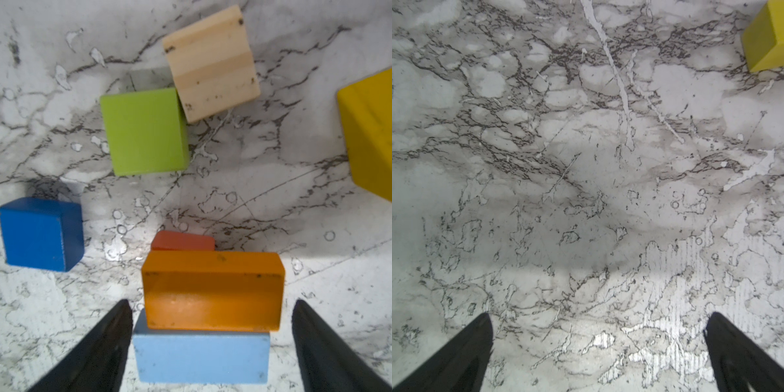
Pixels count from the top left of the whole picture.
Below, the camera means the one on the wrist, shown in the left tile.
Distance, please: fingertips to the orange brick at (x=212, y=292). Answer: approx. 12 mm
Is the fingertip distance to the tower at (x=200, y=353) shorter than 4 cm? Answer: yes
